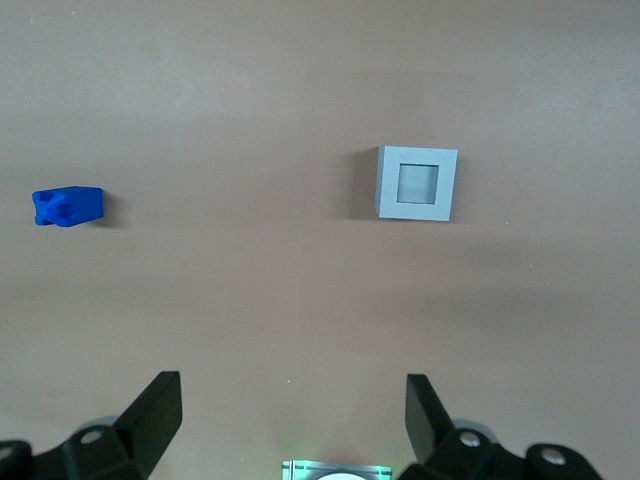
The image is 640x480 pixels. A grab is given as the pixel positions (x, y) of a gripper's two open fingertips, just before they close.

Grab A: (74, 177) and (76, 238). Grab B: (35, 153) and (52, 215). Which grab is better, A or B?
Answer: A

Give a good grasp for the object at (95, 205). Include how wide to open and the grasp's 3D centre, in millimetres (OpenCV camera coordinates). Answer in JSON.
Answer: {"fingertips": [[38, 184], [82, 230]], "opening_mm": 83, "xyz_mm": [-365, -45, 528]}

